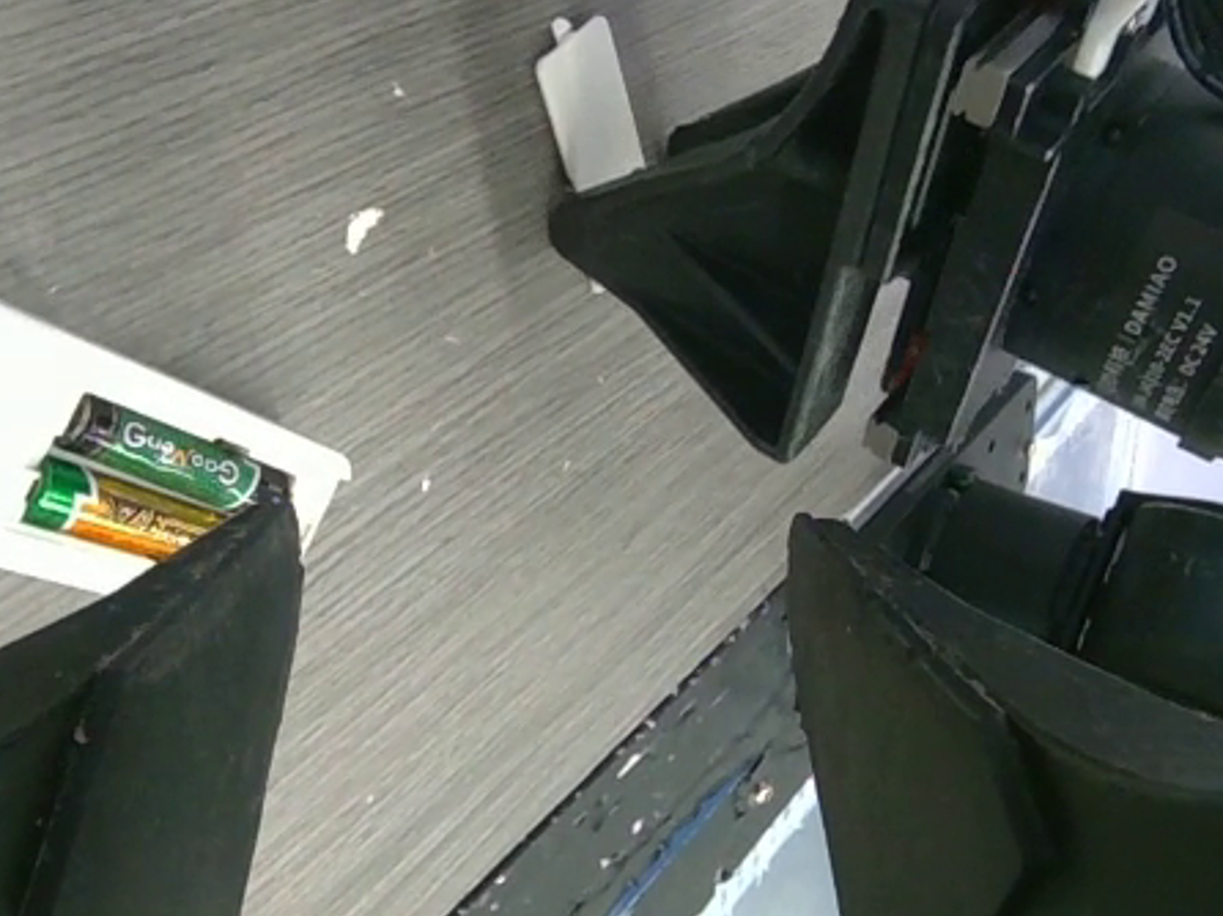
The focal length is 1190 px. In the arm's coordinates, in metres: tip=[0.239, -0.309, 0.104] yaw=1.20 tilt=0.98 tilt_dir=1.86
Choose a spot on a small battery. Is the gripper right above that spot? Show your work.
Small battery: pixel (94, 508)
Where the gripper would land: (213, 402)
Gap right in the picture ≈ -0.021 m
Gap up in the picture ≈ -0.011 m
Picture right, in the arm's axes = (cos(yaw), sin(yaw)) = (cos(1.20), sin(1.20)) = (0.362, 0.932)
Picture up, in the arm's axes = (-sin(yaw), cos(yaw)) = (-0.932, 0.362)
Move = gap right × picture right + gap up × picture up = -0.021 × (0.362, 0.932) + (-0.011) × (-0.932, 0.362) = (0.003, -0.024) m
New position = tip + move = (0.239, -0.309) + (0.003, -0.024) = (0.242, -0.333) m
Length of the move = √(0.003² + (-0.024)²) = 0.024 m
Lined up (within 0.02 m)? 0.024 ≥ 0.02, so no
